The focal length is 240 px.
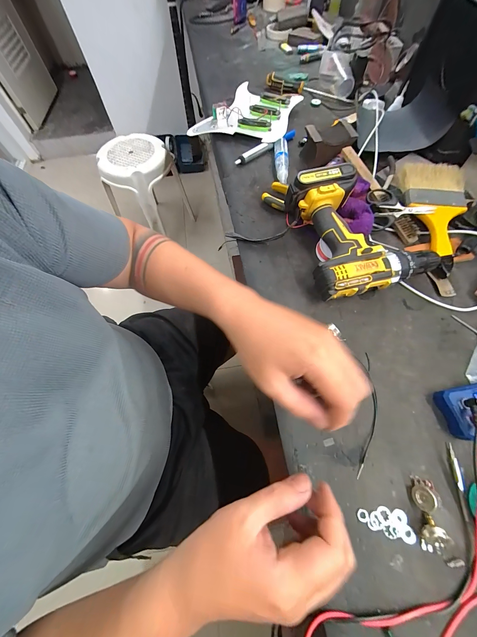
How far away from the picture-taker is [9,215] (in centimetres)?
20.1

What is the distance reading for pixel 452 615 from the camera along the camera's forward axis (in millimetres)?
226

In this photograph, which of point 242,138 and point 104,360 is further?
point 242,138

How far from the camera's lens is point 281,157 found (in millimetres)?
512

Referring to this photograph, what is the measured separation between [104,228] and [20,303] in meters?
0.137

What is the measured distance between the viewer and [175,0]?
1.123m

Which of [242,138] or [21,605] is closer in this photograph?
[21,605]

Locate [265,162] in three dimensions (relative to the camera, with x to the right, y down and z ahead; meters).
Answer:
(0.061, -0.357, 0.543)

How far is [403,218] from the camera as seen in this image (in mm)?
423

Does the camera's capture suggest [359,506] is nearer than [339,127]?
Yes

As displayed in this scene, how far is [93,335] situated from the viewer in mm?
291

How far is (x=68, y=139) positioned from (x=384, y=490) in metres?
2.520

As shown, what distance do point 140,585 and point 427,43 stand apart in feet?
3.341

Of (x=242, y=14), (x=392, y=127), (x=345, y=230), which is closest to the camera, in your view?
(x=345, y=230)

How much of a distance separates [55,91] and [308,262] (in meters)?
2.675

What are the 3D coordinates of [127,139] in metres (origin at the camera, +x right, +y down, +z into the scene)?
(-0.527, -0.850, 1.128)

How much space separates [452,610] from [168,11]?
207.4 cm

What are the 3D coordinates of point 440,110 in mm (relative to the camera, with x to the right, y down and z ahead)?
(408, -418, 477)

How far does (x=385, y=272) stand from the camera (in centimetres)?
34.2

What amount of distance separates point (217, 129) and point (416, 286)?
1.804ft

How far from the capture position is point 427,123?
1.639ft

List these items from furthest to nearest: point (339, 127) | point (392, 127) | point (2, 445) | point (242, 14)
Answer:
1. point (242, 14)
2. point (392, 127)
3. point (339, 127)
4. point (2, 445)

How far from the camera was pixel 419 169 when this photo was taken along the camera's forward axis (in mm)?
432
